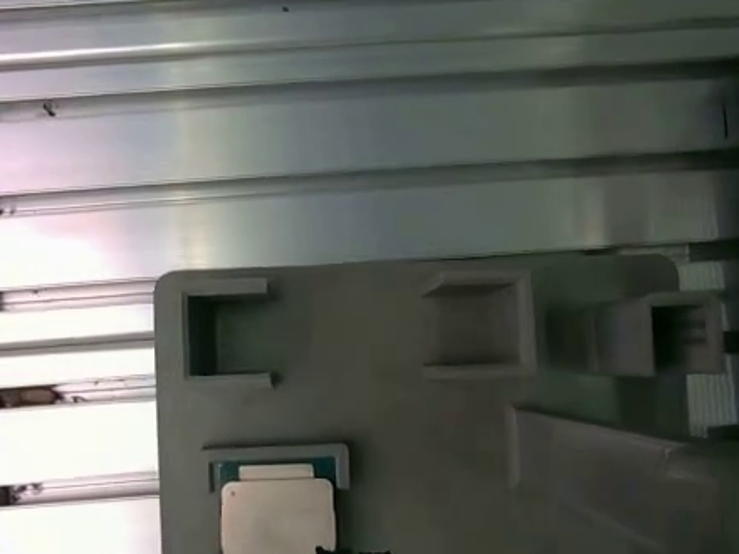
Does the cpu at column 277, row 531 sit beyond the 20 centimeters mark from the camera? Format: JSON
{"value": true}
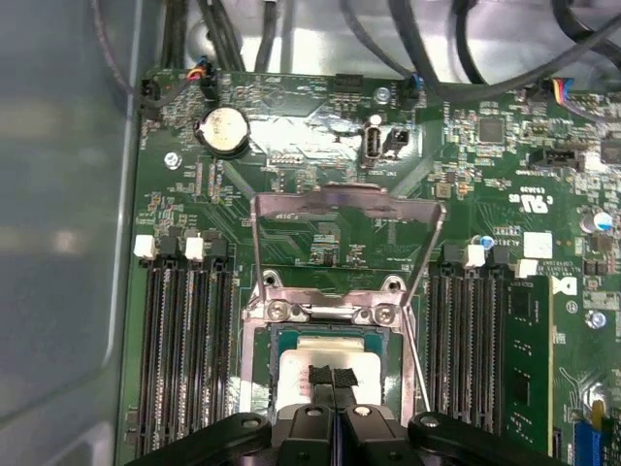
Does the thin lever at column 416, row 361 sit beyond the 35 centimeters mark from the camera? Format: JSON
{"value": false}
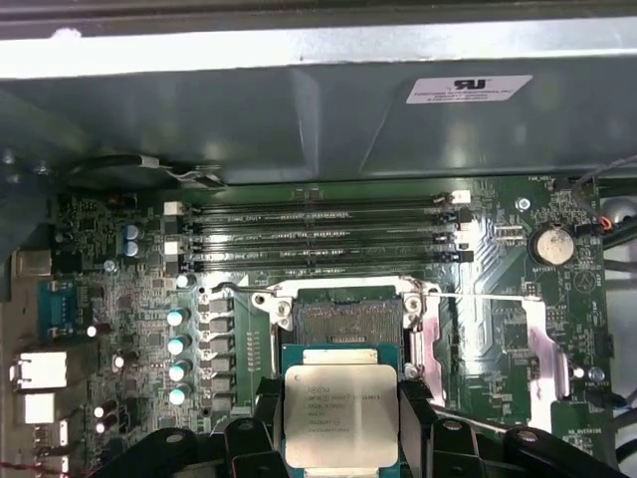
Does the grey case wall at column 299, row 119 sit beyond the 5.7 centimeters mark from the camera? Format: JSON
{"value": true}
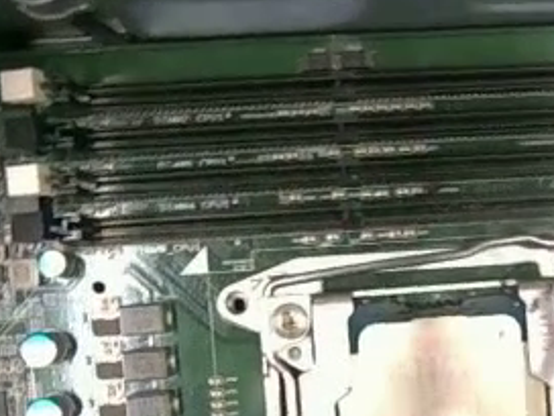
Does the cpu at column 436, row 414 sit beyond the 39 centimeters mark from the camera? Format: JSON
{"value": false}
